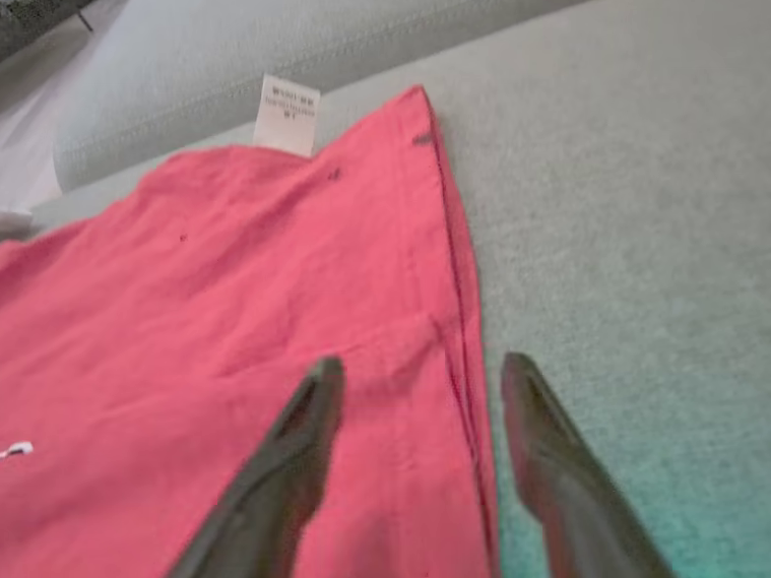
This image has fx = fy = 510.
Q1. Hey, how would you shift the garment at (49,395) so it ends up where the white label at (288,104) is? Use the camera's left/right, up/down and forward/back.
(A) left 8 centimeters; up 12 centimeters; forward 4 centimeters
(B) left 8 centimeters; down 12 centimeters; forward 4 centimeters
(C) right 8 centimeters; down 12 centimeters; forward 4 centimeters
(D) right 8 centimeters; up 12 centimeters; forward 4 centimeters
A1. D

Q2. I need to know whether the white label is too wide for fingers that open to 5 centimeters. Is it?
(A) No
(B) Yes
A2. A

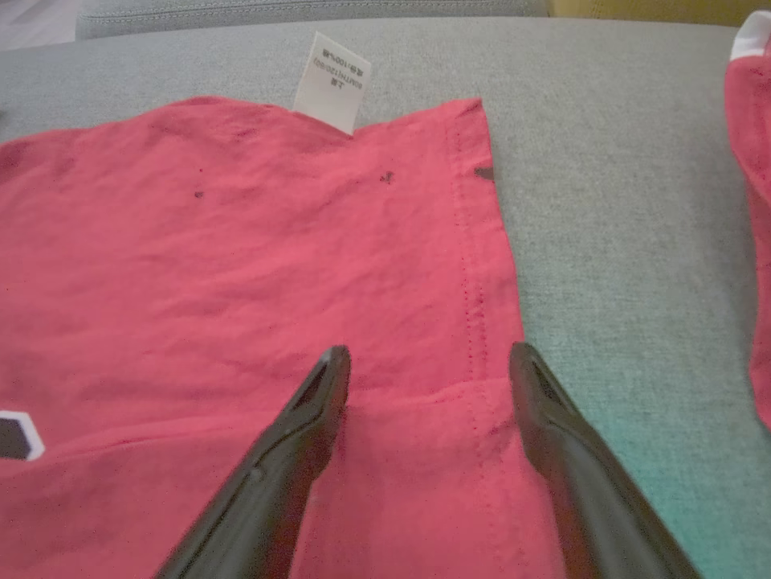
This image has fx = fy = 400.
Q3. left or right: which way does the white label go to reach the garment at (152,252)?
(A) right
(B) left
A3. B

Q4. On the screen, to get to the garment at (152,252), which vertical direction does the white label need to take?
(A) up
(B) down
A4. B

